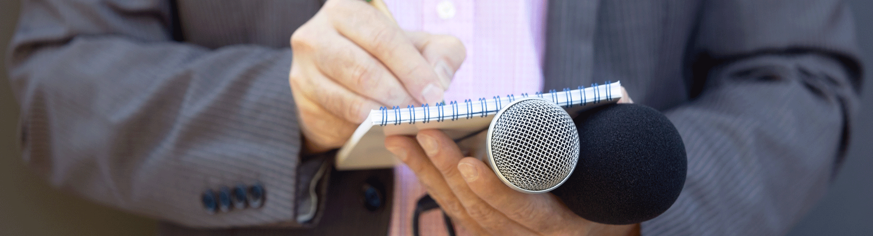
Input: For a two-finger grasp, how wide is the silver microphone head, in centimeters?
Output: Around 5.1 centimetres.
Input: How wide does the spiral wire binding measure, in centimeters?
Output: Around 1.0 centimetres.
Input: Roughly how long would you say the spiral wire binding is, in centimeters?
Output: Around 13.3 centimetres.
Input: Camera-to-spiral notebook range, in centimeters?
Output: Around 31.8 centimetres.
